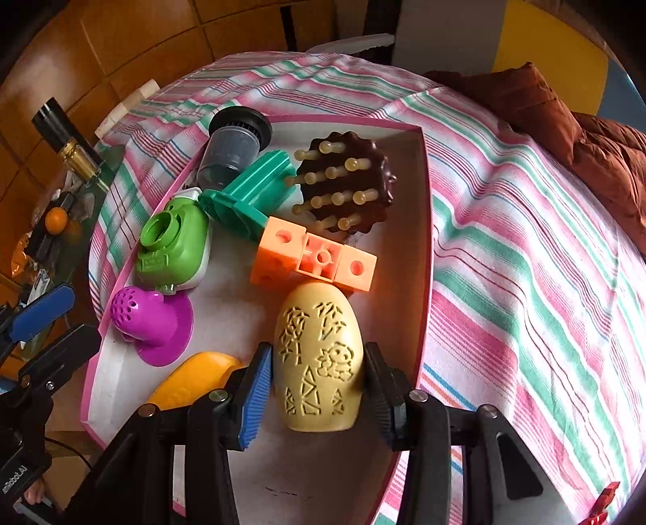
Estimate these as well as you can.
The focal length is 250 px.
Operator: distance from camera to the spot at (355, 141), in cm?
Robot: 11.6
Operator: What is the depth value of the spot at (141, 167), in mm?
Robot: 253
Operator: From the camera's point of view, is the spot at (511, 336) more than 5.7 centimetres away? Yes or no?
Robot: Yes
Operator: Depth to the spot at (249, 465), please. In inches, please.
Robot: 4.2
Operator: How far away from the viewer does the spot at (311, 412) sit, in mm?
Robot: 93
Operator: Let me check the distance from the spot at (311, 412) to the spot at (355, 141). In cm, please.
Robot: 13.3
